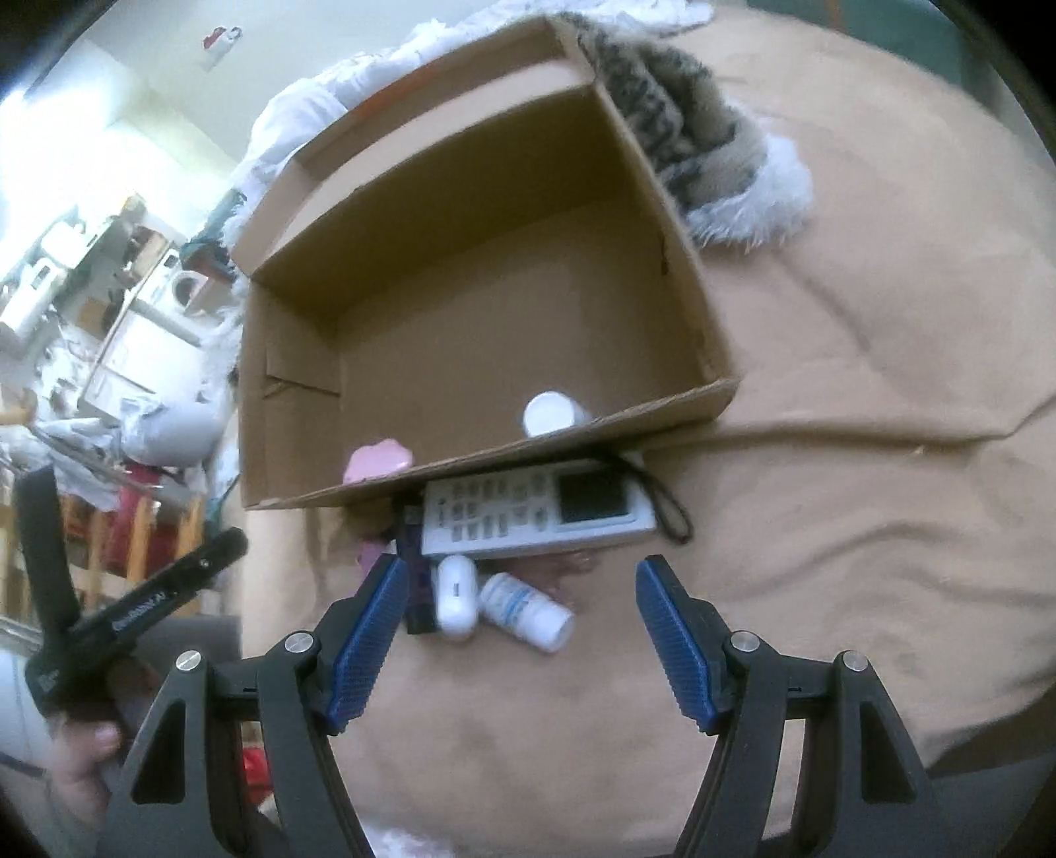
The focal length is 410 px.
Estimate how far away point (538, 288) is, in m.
0.26
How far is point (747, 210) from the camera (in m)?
0.21
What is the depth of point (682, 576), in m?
0.18
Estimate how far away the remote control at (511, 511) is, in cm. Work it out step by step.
True size ≈ 12.3 cm
Edge pixels: (421, 523), (649, 495)
Size in pixels = √((649 - 421)² + (523 - 495)²) = 230 px
Distance = focal length · true size / size in pixels = 410 · 12.3 / 230 = 21.9 cm
